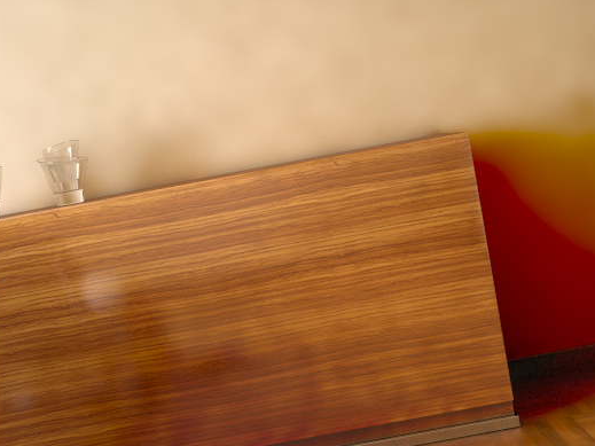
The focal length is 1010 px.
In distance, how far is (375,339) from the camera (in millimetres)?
3010

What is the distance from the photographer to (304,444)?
10.0 ft

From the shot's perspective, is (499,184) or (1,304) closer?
(1,304)

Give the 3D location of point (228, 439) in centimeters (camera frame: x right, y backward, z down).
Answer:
(-21, -303, 65)

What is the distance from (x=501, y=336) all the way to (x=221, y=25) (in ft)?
4.45

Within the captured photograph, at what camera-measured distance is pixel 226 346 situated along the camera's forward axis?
3003mm

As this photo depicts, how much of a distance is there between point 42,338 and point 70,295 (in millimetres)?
155

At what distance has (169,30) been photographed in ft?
11.0

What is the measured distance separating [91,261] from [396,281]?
901 millimetres

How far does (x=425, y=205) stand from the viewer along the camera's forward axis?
298 cm

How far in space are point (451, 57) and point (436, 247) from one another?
74 centimetres

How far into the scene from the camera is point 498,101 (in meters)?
3.40

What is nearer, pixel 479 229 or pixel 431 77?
pixel 479 229

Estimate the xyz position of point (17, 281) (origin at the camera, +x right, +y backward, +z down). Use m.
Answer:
(-0.83, -2.98, 0.17)

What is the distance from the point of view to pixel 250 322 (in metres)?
3.00

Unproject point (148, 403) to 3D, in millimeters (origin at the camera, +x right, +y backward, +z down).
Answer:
(-444, -3013, 536)

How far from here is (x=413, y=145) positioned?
2.96 m

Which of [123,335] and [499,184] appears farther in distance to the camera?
[499,184]

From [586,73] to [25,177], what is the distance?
1.91 meters

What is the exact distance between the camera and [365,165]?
297 cm

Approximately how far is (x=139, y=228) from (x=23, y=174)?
0.65m
